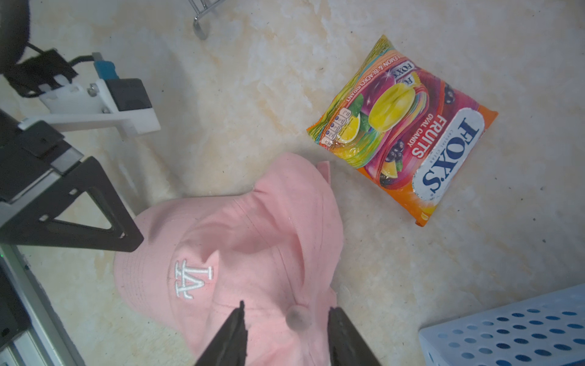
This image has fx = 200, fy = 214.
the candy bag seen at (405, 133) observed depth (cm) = 20.4
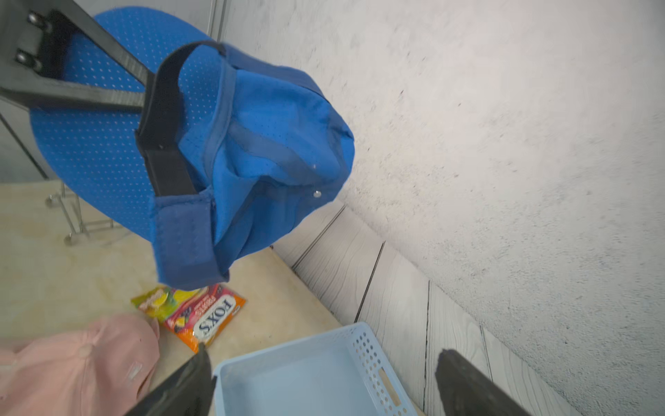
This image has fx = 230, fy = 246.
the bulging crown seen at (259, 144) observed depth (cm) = 15.8
